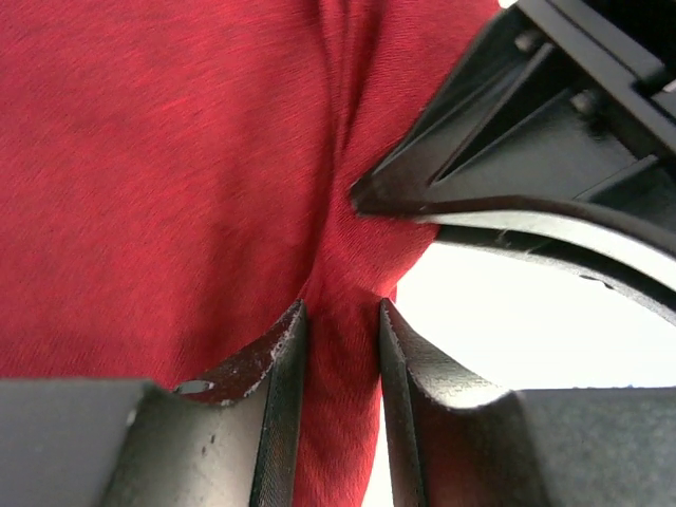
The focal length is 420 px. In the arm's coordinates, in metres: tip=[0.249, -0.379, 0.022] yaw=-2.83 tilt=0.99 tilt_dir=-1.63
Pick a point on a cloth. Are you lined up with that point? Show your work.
Cloth: at (188, 139)
Going straight down, the gripper lands at: (339, 307)
Offset right in the picture ≈ -0.049 m
Offset up in the picture ≈ 0.058 m
Picture right, in the arm's axes = (cos(yaw), sin(yaw)) = (cos(-2.83), sin(-2.83)) = (-0.952, -0.307)
Picture up, in the arm's axes = (-sin(yaw), cos(yaw)) = (0.307, -0.952)
Move = offset right * picture right + offset up * picture up = -0.049 * (-0.952, -0.307) + 0.058 * (0.307, -0.952) = (0.064, -0.040) m
Target = tip + move = (0.249, -0.379) + (0.064, -0.040) = (0.313, -0.419) m
Length of the move = sqrt(0.064^2 + (-0.040)^2) = 0.075 m
Lined up (within 0.02 m)? 0.075 >= 0.02, so no
